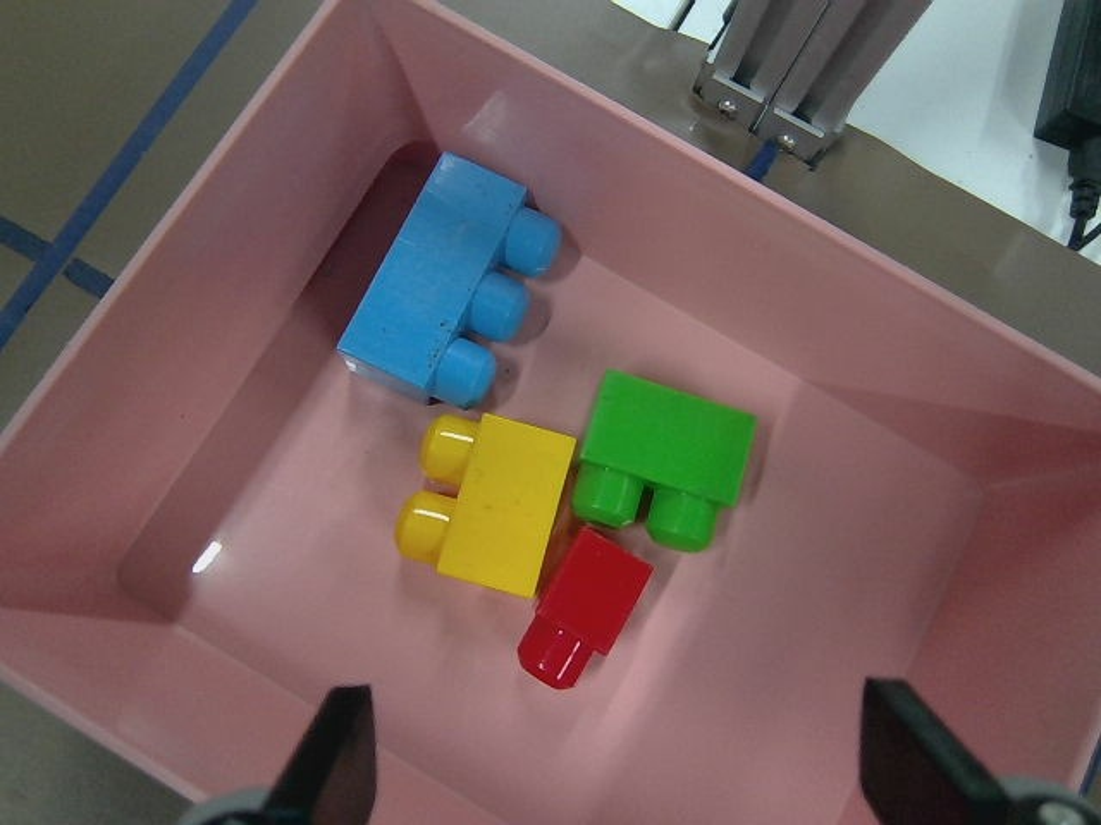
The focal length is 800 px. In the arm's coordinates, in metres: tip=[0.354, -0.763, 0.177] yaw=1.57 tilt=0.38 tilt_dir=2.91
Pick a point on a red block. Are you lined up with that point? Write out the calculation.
Red block: pixel (582, 611)
Where the gripper would land: (555, 665)
Gap right in the image ≈ 0.010 m
Gap up in the image ≈ 0.020 m
Image right, in the arm's axes = (cos(yaw), sin(yaw)) = (cos(1.57), sin(1.57)) = (0.001, 1.000)
Image up, in the arm's axes = (-sin(yaw), cos(yaw)) = (-1.000, 0.001)
Move = gap right × image right + gap up × image up = 0.010 × (0.001, 1.000) + 0.020 × (-1.000, 0.001) = (-0.020, 0.010) m
Goal = tip + move = (0.354, -0.763) + (-0.020, 0.010) = (0.334, -0.753) m
Distance to move = √((-0.020)² + 0.010²) = 0.022 m
Lined up (within 0.02 m)? 0.022 ≥ 0.02, so no
